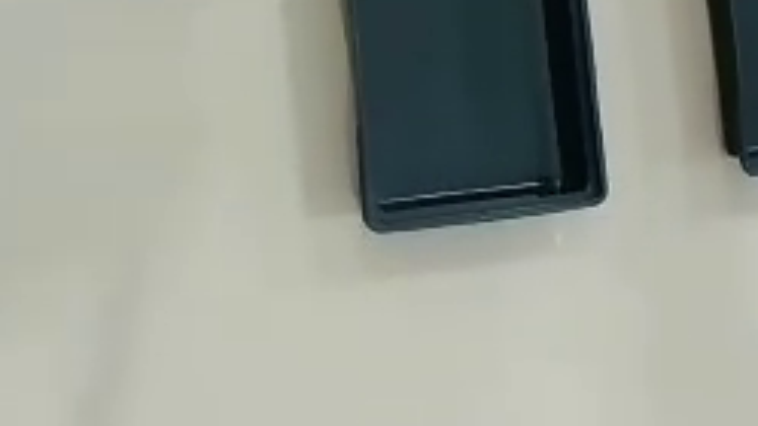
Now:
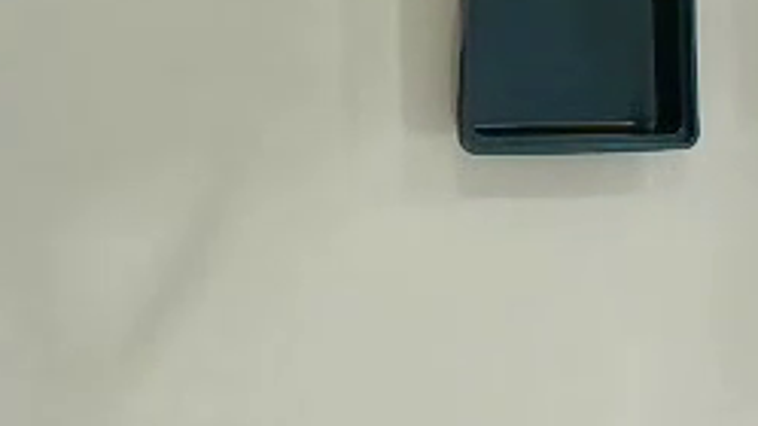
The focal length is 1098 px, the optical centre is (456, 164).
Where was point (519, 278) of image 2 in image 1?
[436, 354]
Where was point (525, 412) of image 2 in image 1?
out of view
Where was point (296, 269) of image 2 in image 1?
[206, 369]
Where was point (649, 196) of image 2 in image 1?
[561, 256]
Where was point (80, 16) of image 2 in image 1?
out of view
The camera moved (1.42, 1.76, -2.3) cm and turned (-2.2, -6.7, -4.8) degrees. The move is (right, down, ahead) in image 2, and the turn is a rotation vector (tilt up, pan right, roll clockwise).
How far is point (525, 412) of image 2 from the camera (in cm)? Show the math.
Same point in image 1: out of view, so can't triangulate
Estimated depth ≈ 59.0 cm
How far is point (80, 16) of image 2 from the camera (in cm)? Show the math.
Same point in image 1: out of view, so can't triangulate
Estimated depth ≈ 50.6 cm
